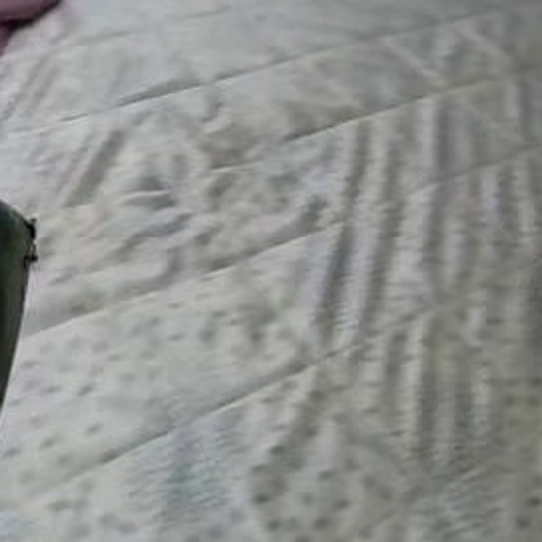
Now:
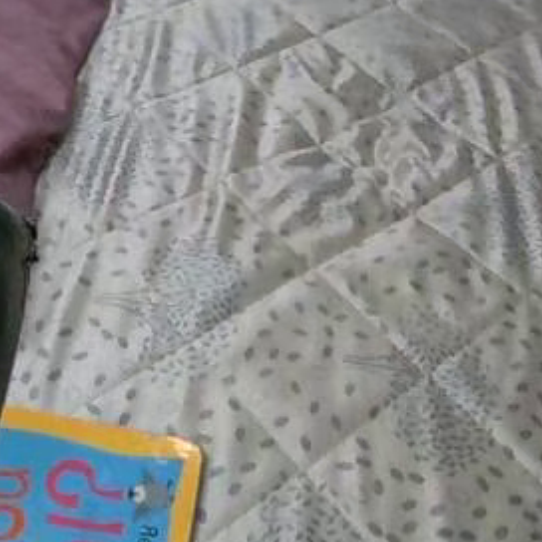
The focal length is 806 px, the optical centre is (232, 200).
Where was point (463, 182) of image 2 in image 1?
[299, 238]
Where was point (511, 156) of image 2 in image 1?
[361, 217]
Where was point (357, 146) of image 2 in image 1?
[206, 193]
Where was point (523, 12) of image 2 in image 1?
[432, 77]
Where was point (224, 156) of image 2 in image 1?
[61, 190]
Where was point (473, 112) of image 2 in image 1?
[338, 170]
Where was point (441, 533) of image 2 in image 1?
out of view
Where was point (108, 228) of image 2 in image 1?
out of view
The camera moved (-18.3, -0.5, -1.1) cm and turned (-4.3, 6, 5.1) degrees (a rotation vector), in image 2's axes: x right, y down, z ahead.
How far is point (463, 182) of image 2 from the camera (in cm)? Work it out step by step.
In image 1: (299, 238)
Lens distortion: small
Without the rotation = (299, 238) rotated by (4.3, -6, -5.1) degrees = (215, 175)
Shift in x = 215 - 463 = -248 px
Pixels from centre = 215 - 232 = -17 px
Depth = (focal length × move right - pixels from centre × move ahead) / shift = (806 × (-18.3) - (-17) × (-1.1)) / (-248) = (-14749.8 - 18.7) / (-248) = -14768.5 / (-248) = 59.6 cm
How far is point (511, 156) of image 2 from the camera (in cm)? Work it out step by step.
In image 1: (361, 217)
Lens distortion: small
Without the rotation = (361, 217) rotated by (4.3, -6, -5.1) degrees = (274, 149)
Shift in x = 274 - 511 = -237 px
Pixels from centre = 274 - 232 = 42 px
Depth = (focal length × move right - pixels from centre × move ahead) / shift = (806 × (-18.3) - 42 × (-1.1)) / (-237) = (-14749.8 - (-46.2)) / (-237) = -14703.6 / (-237) = 62.0 cm
